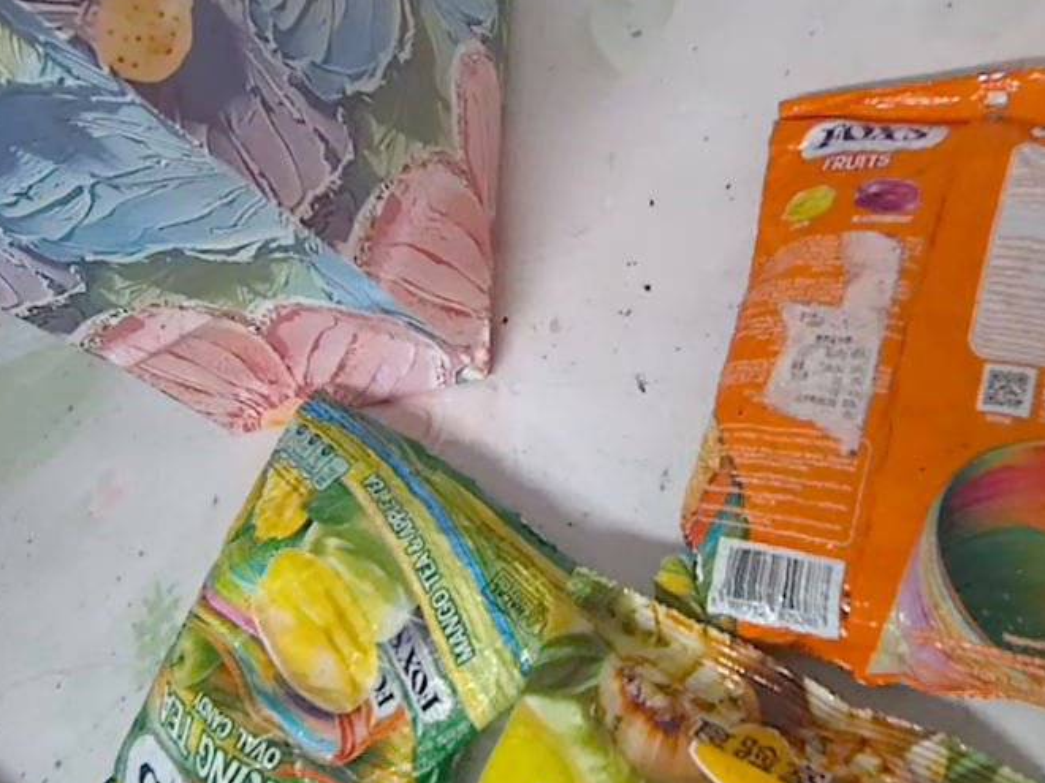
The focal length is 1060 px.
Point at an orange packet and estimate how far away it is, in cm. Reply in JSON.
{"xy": [952, 476], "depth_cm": 24.2}
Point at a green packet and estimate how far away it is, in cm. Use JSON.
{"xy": [382, 608], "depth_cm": 29.1}
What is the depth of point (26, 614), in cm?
39.6
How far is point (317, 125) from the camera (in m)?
0.277
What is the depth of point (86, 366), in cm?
43.3
